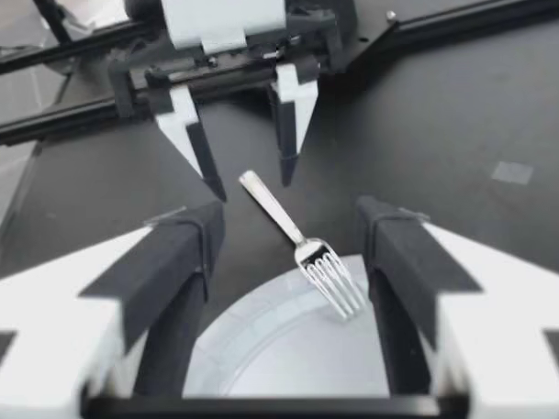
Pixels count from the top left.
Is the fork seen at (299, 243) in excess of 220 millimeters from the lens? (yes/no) Yes
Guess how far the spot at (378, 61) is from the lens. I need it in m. I'd estimate 0.614 meters.
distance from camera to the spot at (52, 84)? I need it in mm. Looks like 767 millimeters.
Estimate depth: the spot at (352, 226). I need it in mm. Maybe 466 millimeters.
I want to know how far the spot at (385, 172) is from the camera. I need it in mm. About 498 millimeters from the camera.
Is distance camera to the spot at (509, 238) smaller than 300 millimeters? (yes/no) No
